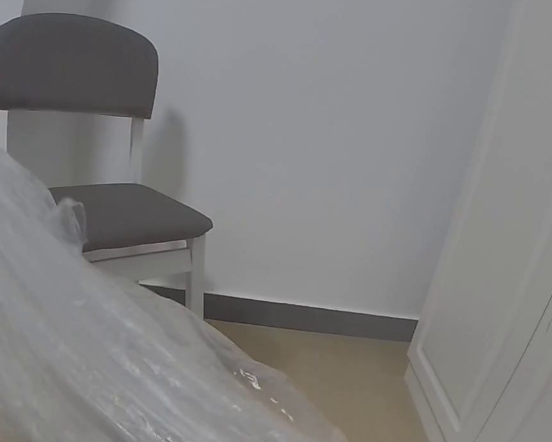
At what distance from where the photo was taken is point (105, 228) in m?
0.461

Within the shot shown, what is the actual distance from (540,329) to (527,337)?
3.2 centimetres

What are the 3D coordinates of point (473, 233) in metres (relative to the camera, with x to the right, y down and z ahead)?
(0.409, 0.011, 0.621)

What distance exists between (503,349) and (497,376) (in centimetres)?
4.9

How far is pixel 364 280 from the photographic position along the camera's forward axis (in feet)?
3.287

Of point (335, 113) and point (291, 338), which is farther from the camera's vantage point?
point (291, 338)

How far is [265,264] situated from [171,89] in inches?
22.25

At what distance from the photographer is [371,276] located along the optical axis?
99.7 centimetres

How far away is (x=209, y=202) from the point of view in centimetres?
98.5

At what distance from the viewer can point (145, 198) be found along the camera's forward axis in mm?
644

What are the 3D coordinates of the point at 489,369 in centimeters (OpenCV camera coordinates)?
(36.5, 24.7, 45.3)

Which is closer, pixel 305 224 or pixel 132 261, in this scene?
pixel 132 261

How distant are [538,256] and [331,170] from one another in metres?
0.610

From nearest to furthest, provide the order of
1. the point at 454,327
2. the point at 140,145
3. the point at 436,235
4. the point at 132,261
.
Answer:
the point at 132,261 < the point at 454,327 < the point at 140,145 < the point at 436,235

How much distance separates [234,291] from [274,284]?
0.131 meters

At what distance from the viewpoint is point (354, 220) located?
0.960 meters

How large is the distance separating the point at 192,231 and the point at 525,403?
58.3 centimetres

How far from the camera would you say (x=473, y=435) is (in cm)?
43.6

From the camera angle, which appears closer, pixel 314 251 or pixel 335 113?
pixel 335 113

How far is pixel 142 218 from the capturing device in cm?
52.3

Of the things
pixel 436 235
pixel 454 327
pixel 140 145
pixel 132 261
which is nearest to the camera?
pixel 132 261

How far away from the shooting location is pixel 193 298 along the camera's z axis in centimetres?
60.6

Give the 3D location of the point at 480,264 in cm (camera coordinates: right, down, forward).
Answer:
(39.8, 7.1, 56.6)
